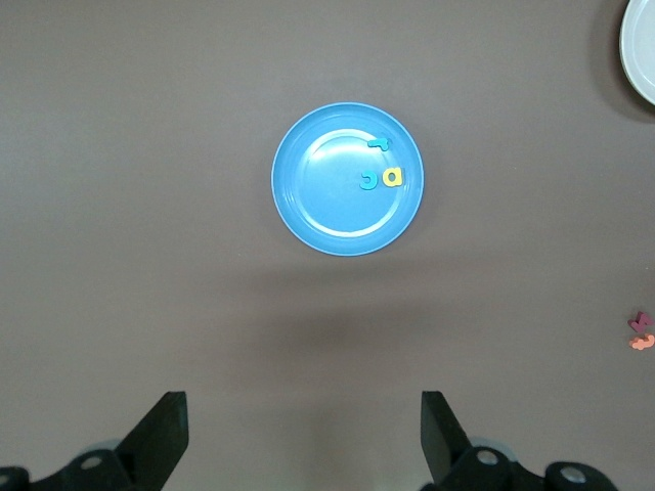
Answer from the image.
Seen from the wrist camera, the blue plate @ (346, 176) sits off the gripper axis vertically, at 12.8 centimetres up.
Along the tool axis, the blue plate sits beyond the tool tip by 38.2 centimetres.
The arm's lateral step to align the jaws with the blue plate is 3.1 centimetres to the right.
